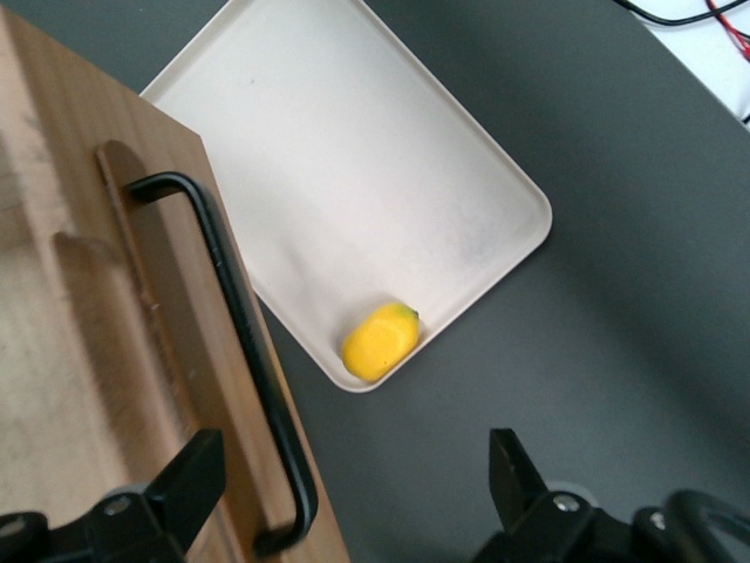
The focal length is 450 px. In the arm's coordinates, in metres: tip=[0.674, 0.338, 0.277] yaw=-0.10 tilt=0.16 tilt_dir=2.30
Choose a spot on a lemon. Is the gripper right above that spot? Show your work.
Lemon: at (387, 337)
Where the gripper would land: (404, 335)
Gap right in the image ~ -0.016 m
Gap up in the image ~ -0.002 m
Image right, in the arm's axes = (cos(yaw), sin(yaw)) = (cos(-0.10), sin(-0.10)) = (0.995, -0.100)
Image up, in the arm's axes = (-sin(yaw), cos(yaw)) = (0.100, 0.995)
Move = gap right * image right + gap up * image up = -0.016 * (0.995, -0.100) + (-0.002) * (0.100, 0.995) = (-0.016, 0.000) m
New position = tip + move = (0.674, 0.338) + (-0.016, 0.000) = (0.658, 0.338) m
Distance to move = sqrt((-0.016)**2 + 0.000**2) = 0.016 m
Lined up (within 0.02 m)? 0.016 < 0.02, so yes
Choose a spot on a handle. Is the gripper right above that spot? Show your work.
Handle: at (157, 187)
Where the gripper would land: (404, 335)
Gap right in the image ~ -0.086 m
Gap up in the image ~ 0.094 m
Image right, in the arm's axes = (cos(yaw), sin(yaw)) = (cos(-0.10), sin(-0.10)) = (0.995, -0.100)
Image up, in the arm's axes = (-sin(yaw), cos(yaw)) = (0.100, 0.995)
Move = gap right * image right + gap up * image up = -0.086 * (0.995, -0.100) + 0.094 * (0.100, 0.995) = (-0.076, 0.102) m
New position = tip + move = (0.674, 0.338) + (-0.076, 0.102) = (0.598, 0.440) m
Distance to move = sqrt((-0.076)**2 + 0.102**2) = 0.127 m
Lined up (within 0.02 m)? 0.127 >= 0.02, so no
